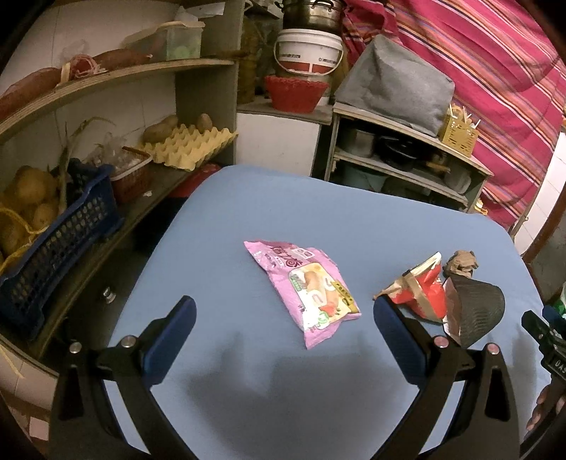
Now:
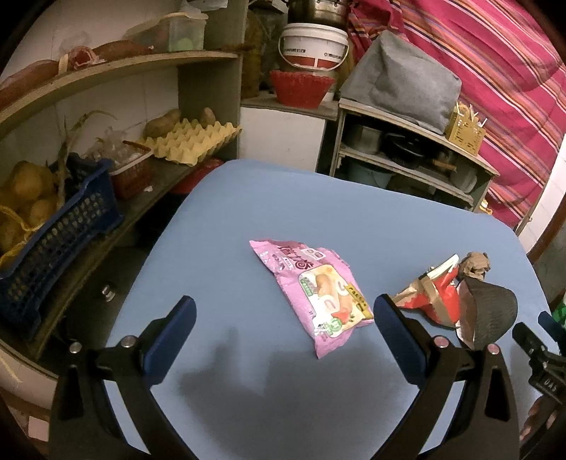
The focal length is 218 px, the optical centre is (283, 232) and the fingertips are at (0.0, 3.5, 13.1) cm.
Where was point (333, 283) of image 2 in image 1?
[320, 280]
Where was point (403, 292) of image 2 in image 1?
[389, 288]
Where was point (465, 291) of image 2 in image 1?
[451, 288]
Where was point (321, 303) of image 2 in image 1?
[309, 298]
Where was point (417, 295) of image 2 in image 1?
[402, 291]
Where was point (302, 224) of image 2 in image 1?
[294, 226]
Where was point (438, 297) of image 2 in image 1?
[421, 292]
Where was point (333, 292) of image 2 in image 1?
[320, 287]
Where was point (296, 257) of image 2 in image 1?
[287, 256]
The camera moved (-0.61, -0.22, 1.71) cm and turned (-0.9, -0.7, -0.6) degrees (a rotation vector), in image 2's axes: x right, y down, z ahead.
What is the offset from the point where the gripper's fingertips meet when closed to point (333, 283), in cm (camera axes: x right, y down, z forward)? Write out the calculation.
Match in image 1: (320, 280)
Lens distortion: small
Corrected for the turn = (320, 280) rotated by (0.9, 0.7, 0.6) degrees = (322, 277)
Parallax in x = 322 - 333 = -11 px
Pixels from centre = 322 - 283 = 39 px
Depth = (focal length * move right - pixels from centre * move ahead) / parallax = (218 * (-0.61) - 39 * 1.71) / (-11) = (-132.98 - 66.69) / (-11) = -199.67 / (-11) = 18.2 cm
Right of the camera: about 4.3 cm
Down from the camera: about 4.5 cm
From the fingertips = (right, down, depth) - fingertips = (4.3, 4.5, 18.2) - (0.0, 3.5, 13.1) = (4.3, 1.0, 5.1) cm
Would closing now pinch that exact spot? no
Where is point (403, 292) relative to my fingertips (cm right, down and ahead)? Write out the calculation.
Match in image 1: (389, 288)
Lens distortion: too large to triangulate
Depth by eye: about 17.8 cm
Right of the camera: about 11.3 cm
Down from the camera: about 5.7 cm
From the fingertips = (right, down, depth) - fingertips = (11.3, 5.7, 17.8) - (0.0, 3.5, 13.1) = (11.3, 2.2, 4.7) cm
Would closing now pinch that exact spot? no
